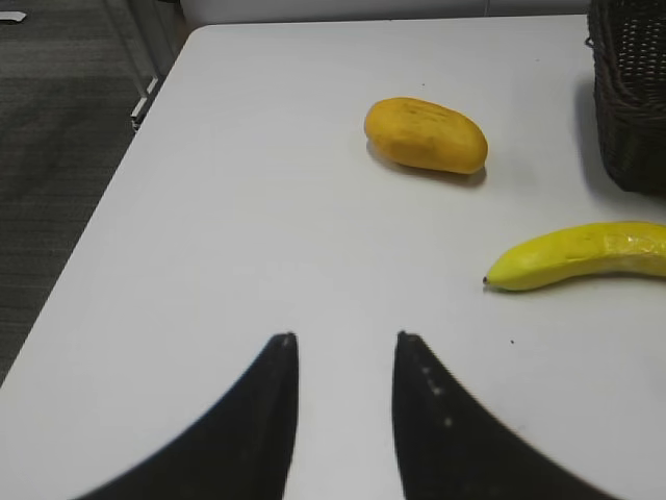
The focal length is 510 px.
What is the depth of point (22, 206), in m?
1.45
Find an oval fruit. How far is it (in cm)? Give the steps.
Position in the image: (426, 136)
Opposite edges: (366, 121), (487, 150)
Apparent span = √((487 - 366)² + (150 - 121)²) = 124 px
Physical span ≈ 10.3 cm
Depth = focal length · physical span / apparent span = 510 · 10.3 / 124 = 42.4 cm
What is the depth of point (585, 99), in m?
0.49
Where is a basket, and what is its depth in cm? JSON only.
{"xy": [630, 94], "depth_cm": 35.6}
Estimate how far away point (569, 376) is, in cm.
33.1
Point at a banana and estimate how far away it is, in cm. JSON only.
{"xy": [583, 253], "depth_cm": 34.8}
